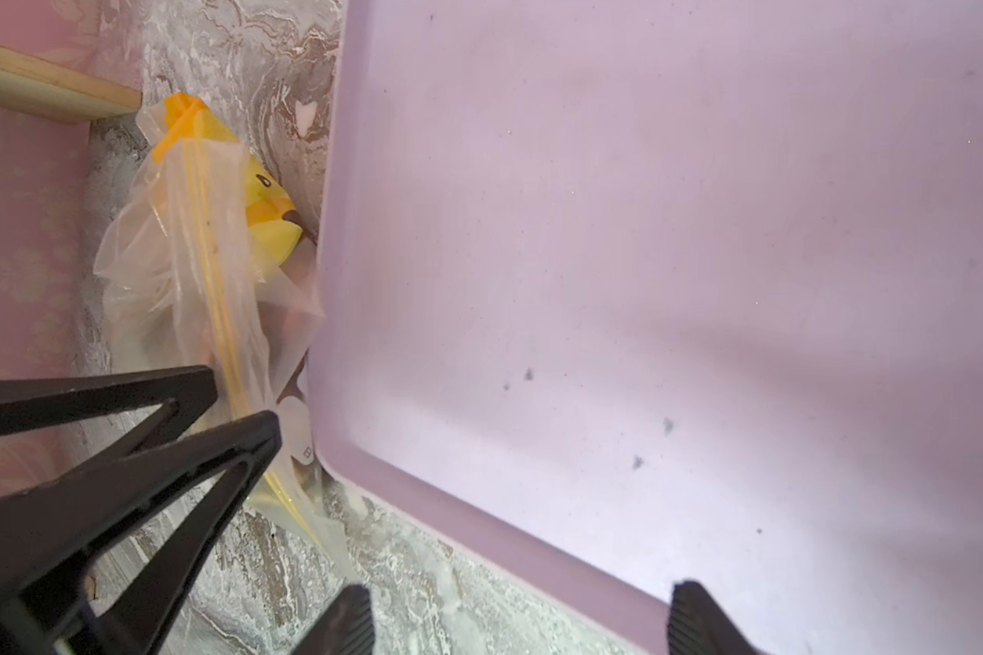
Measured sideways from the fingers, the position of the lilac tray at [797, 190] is 7.2 centimetres right.
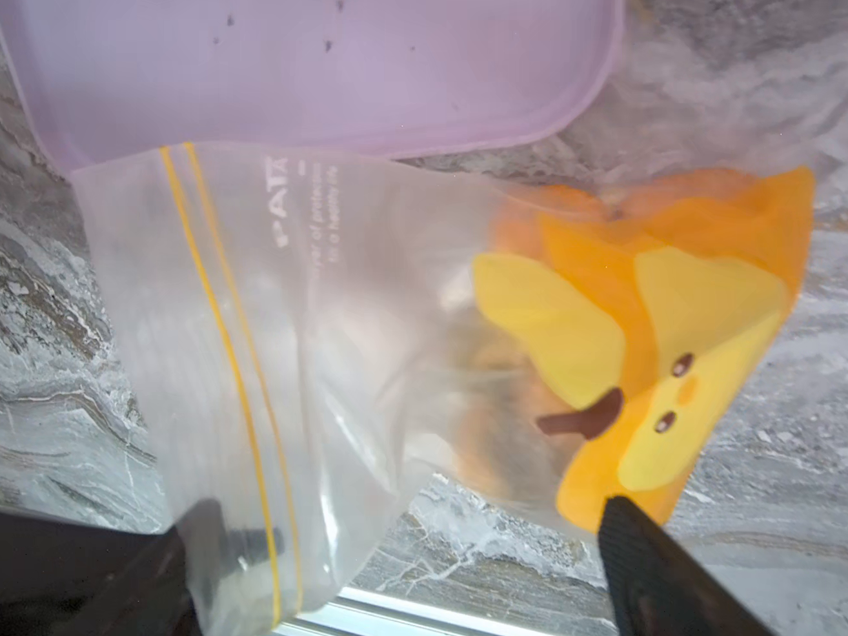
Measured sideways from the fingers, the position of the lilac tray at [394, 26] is 0.6 centimetres left.
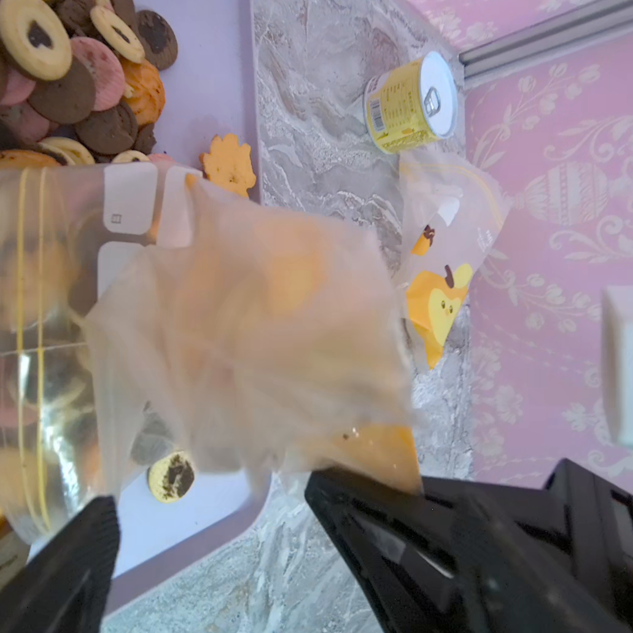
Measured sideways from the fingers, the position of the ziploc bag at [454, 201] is 16.8 centimetres right.
